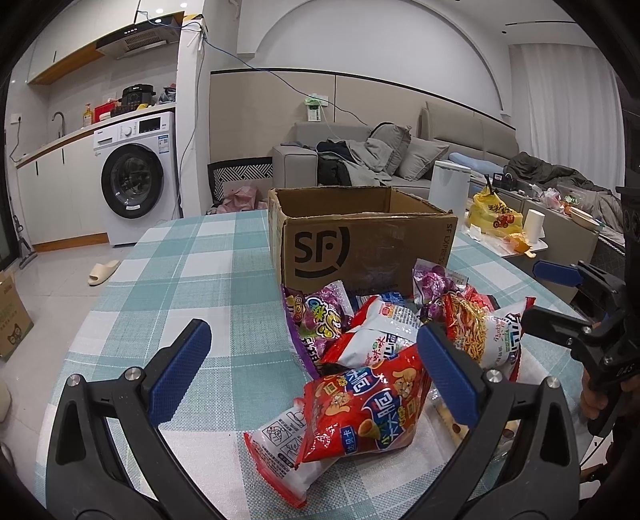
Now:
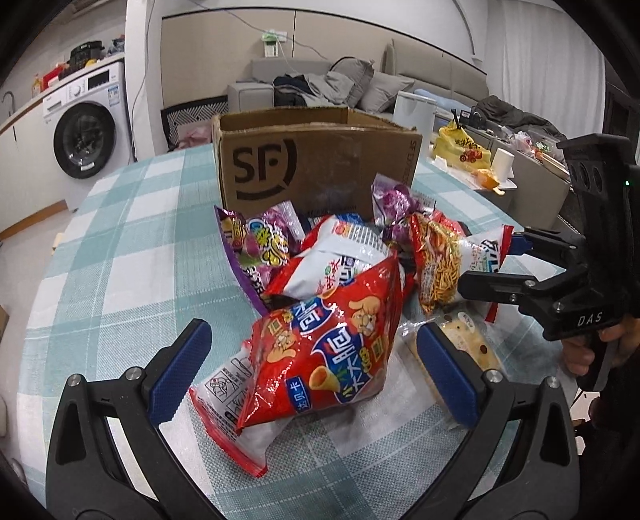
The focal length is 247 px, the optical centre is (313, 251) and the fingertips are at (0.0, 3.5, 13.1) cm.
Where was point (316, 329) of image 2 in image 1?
[366, 392]
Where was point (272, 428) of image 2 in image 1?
[317, 469]
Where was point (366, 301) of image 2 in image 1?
[406, 371]
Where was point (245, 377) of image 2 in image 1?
[297, 427]
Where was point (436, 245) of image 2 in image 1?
[465, 321]
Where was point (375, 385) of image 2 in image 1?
[406, 437]
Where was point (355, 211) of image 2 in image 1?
[396, 290]
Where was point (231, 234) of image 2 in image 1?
[293, 309]
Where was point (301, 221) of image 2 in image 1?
[350, 297]
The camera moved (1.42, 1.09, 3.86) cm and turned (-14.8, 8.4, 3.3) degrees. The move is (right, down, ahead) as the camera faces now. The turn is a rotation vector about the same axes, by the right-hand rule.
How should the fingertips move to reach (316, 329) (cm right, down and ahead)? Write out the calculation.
In image 1: (366, 392)
Lens distortion: too large to triangulate
Depth: about 11.4 cm
Right of the camera: about 0.1 cm
Down from the camera: about 3.8 cm
Offset = (right, down, depth) - fingertips = (0.1, 3.8, 11.4) - (0.0, 3.5, 13.1) = (0.1, 0.3, -1.7) cm
Between the fingers? yes
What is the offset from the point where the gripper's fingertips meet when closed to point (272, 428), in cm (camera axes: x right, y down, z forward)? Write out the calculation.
In image 1: (317, 469)
Lens distortion: too large to triangulate
Depth: about 11.3 cm
Right of the camera: about -2.3 cm
Down from the camera: about 10.2 cm
Offset = (right, down, depth) - fingertips = (-2.3, 10.2, 11.3) - (0.0, 3.5, 13.1) = (-2.3, 6.7, -1.8) cm
Between the fingers? no
